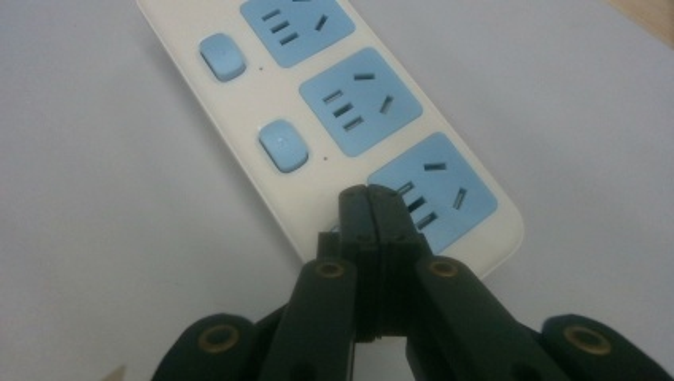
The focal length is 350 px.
Give the depth of the strip at (263, 88) relative to the camera. Measure in millimeters. Leave out the unit.
Answer:
125
Is distance camera to the spot at (623, 354) smaller than 130 mm?
Answer:
yes
If I'm looking through this camera, how far away is the spot at (325, 151), in millimeters? Leave out the unit.
Answer:
119
If I drew a straight line from the strip at (263, 88) to the spot at (267, 270), how long would it be, in millimeters? Leave out the unit.
Answer:
70
Measure the spot at (612, 21) to the spot at (178, 230), straight line. Measure in millimeters. Leave out the unit.
Answer:
235
The spot at (612, 21) and the spot at (267, 270): which one is nearer to the camera?
Answer:
spot at (267, 270)
Along the viewing direction, how far away is the spot at (178, 230), in millimeters? Leave out the unit.
Answer:
139
